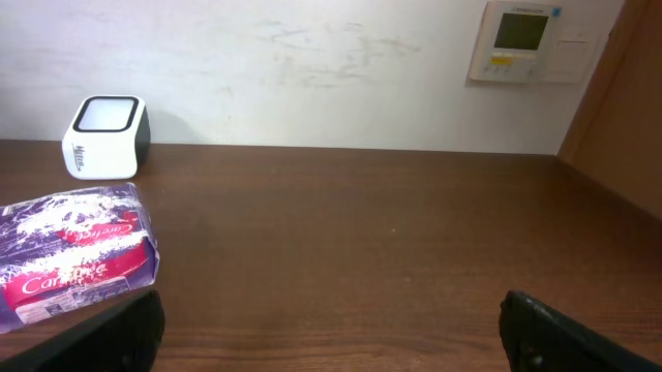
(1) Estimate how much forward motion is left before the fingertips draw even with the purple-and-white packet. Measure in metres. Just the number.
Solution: 0.138
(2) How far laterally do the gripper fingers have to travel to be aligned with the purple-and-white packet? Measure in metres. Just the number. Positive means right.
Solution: -0.194
